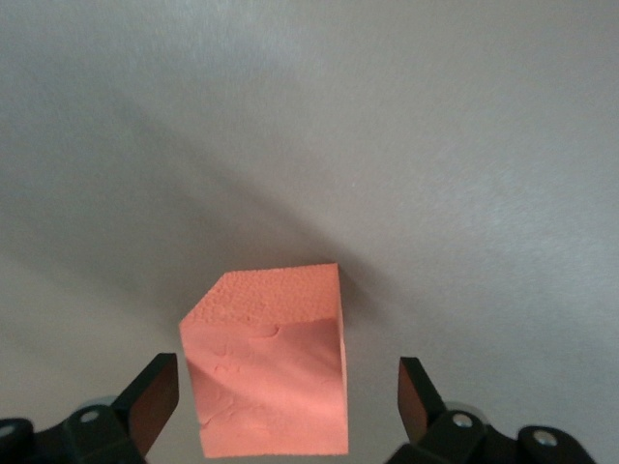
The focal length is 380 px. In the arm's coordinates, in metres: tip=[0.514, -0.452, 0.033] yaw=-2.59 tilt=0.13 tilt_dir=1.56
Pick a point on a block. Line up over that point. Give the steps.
Block: pixel (263, 335)
Where the gripper would land: (289, 377)
Error right in the image ≈ -0.005 m
Error up in the image ≈ 0.032 m
Image right, in the arm's axes = (cos(yaw), sin(yaw)) = (cos(-2.59), sin(-2.59)) = (-0.852, -0.524)
Image up, in the arm's axes = (-sin(yaw), cos(yaw)) = (0.524, -0.852)
Move = error right * image right + error up * image up = -0.005 * (-0.852, -0.524) + 0.032 * (0.524, -0.852) = (0.021, -0.025) m
Goal = tip + move = (0.514, -0.452) + (0.021, -0.025) = (0.535, -0.477) m
Distance to move = sqrt(0.021^2 + (-0.025)^2) = 0.033 m
Lined up before moving (within 0.02 m)? 0.033 >= 0.02, so no
